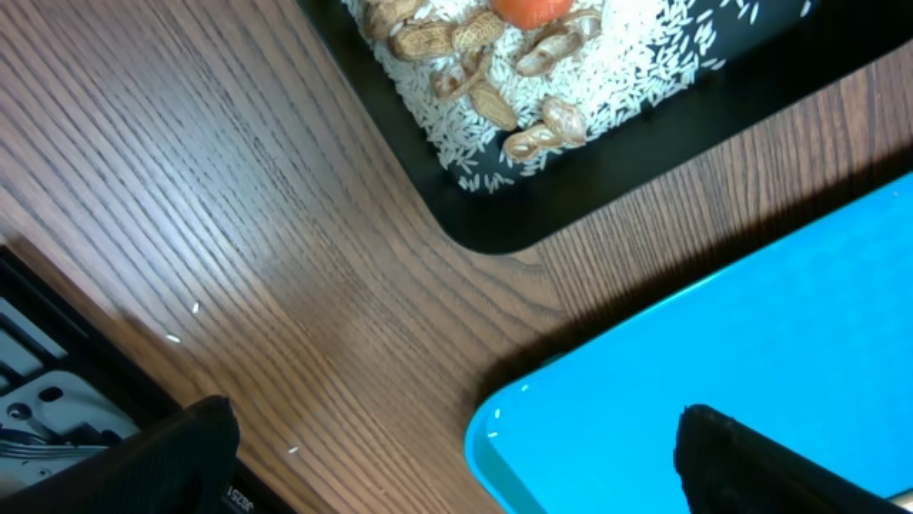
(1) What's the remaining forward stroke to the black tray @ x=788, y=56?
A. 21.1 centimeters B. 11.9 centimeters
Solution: B
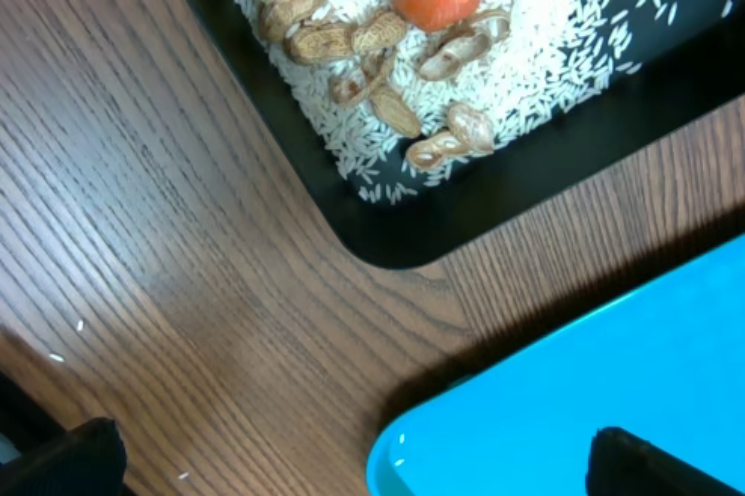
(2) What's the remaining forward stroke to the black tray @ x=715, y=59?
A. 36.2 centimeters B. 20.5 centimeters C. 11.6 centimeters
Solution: C
